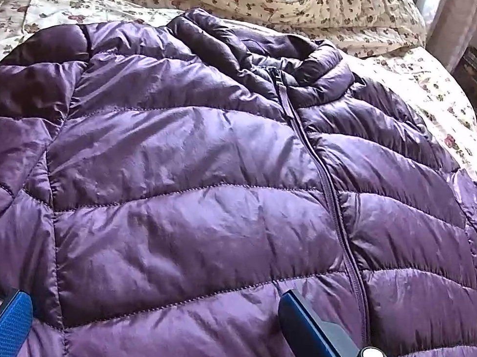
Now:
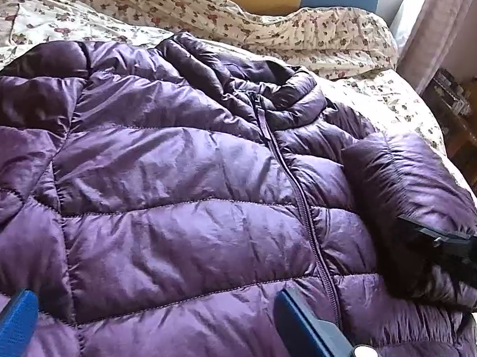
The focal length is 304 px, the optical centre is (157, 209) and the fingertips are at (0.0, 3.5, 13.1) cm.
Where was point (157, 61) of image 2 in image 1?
[165, 39]
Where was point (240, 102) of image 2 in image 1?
[259, 78]
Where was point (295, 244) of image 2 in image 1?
[319, 235]
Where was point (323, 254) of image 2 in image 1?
[351, 246]
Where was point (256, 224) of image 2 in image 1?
[274, 212]
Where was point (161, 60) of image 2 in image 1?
[171, 38]
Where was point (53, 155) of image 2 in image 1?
[47, 144]
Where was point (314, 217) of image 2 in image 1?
[342, 203]
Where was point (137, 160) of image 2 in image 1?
[139, 145]
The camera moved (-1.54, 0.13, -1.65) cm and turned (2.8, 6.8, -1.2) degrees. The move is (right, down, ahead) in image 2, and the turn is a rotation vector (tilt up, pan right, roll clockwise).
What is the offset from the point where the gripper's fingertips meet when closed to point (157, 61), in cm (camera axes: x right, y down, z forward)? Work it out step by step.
Match in image 1: (165, 39)
Lens distortion: too large to triangulate
Depth ≈ 22.6 cm
Right of the camera ≈ 0.0 cm
Down from the camera ≈ -12.0 cm
From the fingertips = (right, down, depth) − fingertips = (0.0, -12.0, 22.6) − (0.0, 3.5, 13.1) = (0.0, -15.5, 9.5) cm
Between the fingers? no
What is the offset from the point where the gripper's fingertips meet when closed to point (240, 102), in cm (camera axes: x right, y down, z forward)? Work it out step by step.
Match in image 1: (259, 78)
Lens distortion: too large to triangulate
Depth ≈ 23.6 cm
Right of the camera ≈ 6.9 cm
Down from the camera ≈ -9.0 cm
From the fingertips = (right, down, depth) − fingertips = (6.9, -9.0, 23.6) − (0.0, 3.5, 13.1) = (6.9, -12.5, 10.5) cm
Between the fingers? no
